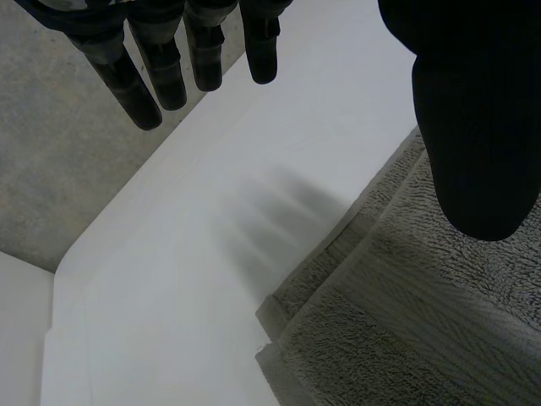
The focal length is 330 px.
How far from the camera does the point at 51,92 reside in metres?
0.471

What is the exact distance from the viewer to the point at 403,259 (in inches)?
7.21

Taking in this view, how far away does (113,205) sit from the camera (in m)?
0.550

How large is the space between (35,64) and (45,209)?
216 mm

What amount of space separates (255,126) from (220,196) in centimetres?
9.9

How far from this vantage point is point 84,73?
480 millimetres

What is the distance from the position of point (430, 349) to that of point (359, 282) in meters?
0.050

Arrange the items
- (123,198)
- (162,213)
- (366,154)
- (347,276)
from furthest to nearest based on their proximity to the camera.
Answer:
(123,198) > (162,213) > (366,154) > (347,276)

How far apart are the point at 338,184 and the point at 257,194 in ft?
0.283

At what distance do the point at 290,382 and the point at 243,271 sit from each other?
0.318ft

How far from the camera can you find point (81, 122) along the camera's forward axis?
1.655 feet

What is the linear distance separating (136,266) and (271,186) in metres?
0.193

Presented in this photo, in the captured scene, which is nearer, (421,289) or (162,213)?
(421,289)

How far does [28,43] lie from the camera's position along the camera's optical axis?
0.437 meters

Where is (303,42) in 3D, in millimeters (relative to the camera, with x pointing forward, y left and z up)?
(451, -44, 223)

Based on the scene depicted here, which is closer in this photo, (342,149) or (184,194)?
(342,149)

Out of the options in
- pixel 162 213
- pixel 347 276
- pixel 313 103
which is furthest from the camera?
pixel 162 213

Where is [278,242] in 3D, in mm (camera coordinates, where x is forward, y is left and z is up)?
(256, -6, -28)

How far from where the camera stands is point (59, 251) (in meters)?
0.557

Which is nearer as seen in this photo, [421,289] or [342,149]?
[421,289]

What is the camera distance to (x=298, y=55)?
1.430ft

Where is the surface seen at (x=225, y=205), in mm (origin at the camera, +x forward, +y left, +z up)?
(334, 46, 1)

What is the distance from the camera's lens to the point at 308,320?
0.197 metres
